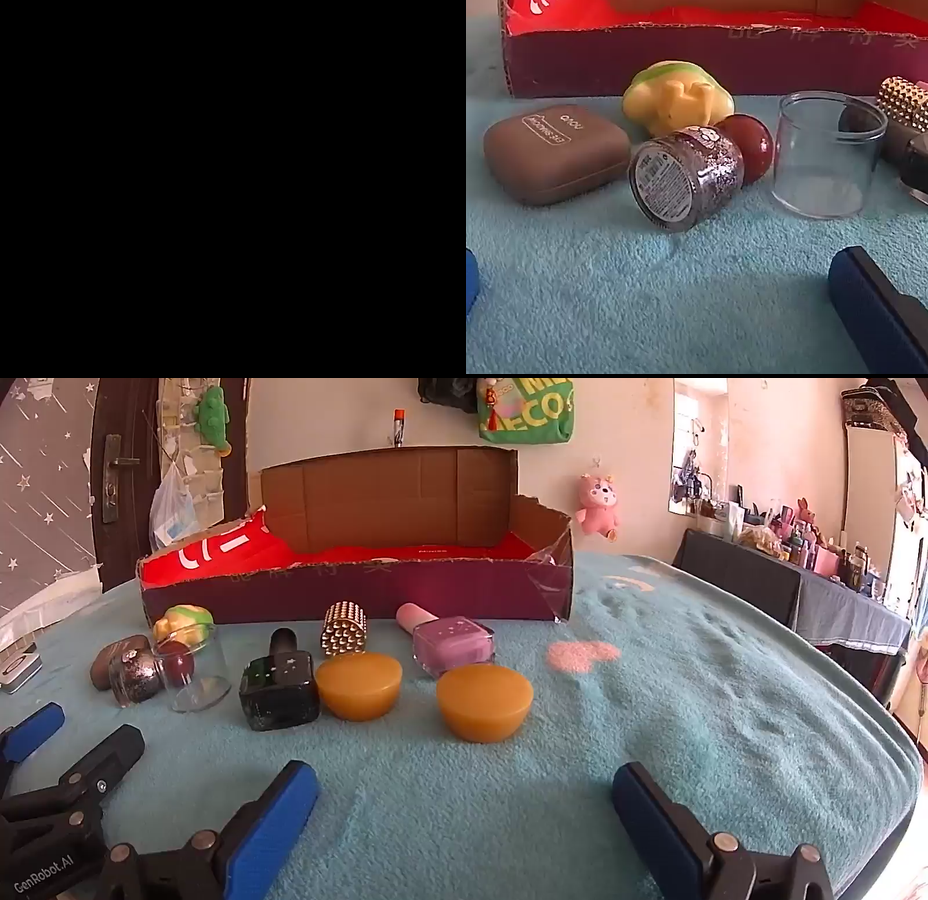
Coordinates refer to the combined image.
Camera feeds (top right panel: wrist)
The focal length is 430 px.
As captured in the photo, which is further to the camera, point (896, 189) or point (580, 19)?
point (580, 19)

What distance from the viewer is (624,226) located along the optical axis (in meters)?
0.133

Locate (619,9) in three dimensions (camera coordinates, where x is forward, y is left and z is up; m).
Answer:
(0.430, 0.083, 0.193)

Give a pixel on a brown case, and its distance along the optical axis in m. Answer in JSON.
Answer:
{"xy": [555, 154], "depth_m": 0.136}

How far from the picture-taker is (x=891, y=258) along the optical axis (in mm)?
125

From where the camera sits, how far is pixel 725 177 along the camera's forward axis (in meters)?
0.134

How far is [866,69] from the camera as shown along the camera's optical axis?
0.763 feet

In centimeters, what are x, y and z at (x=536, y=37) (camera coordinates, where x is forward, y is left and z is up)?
(19.4, 8.1, 7.5)

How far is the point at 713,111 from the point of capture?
0.565ft

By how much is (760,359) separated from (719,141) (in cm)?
6.9

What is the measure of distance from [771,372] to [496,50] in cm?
32.1

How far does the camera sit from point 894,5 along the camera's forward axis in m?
0.403

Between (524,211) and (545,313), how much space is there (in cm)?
4.7

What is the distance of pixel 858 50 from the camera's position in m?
0.221

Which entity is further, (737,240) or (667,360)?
(737,240)

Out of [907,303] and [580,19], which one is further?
[580,19]

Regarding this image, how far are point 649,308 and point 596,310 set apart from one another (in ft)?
0.044

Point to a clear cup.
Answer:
(828, 154)

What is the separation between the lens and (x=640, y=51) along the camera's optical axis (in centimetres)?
20.8
